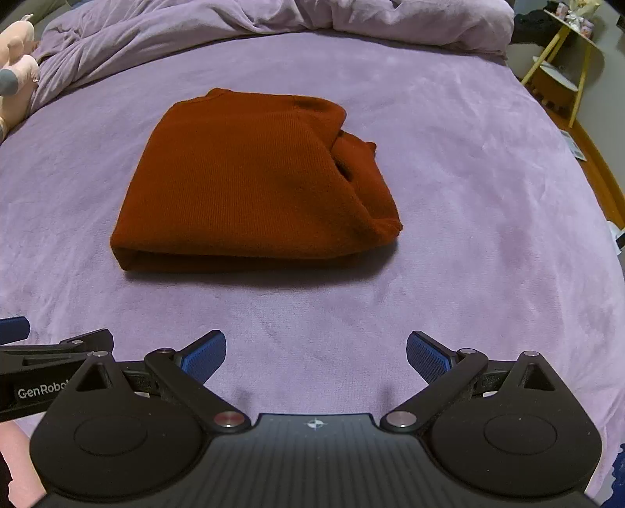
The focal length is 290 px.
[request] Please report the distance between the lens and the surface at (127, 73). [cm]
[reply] 46.4
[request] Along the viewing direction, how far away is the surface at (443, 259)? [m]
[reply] 0.249
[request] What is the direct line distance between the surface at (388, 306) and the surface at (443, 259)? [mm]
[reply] 72
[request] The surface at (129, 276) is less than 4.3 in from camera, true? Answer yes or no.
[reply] no
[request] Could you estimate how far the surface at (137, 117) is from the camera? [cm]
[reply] 36.6
